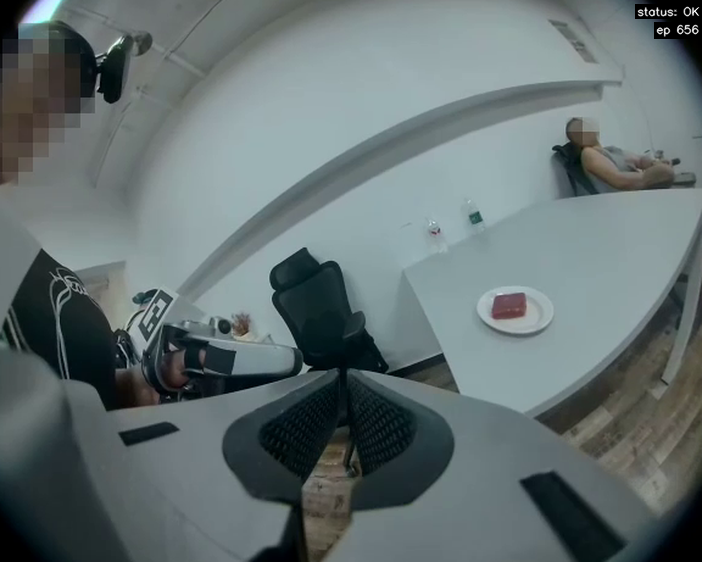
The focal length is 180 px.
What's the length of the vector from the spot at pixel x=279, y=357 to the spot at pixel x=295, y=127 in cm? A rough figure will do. 122 centimeters.
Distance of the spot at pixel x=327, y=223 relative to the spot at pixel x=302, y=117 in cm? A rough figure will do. 65 centimeters.
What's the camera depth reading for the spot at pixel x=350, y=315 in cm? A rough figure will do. 107 centimeters.
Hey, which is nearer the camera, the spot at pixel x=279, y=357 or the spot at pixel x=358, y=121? The spot at pixel x=279, y=357.
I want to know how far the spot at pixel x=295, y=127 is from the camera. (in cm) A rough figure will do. 85 centimeters.
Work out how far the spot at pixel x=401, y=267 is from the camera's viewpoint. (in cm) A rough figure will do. 110 centimeters.
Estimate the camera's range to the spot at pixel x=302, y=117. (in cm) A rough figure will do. 84 centimeters.
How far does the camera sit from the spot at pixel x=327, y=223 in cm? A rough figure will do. 110 centimeters.
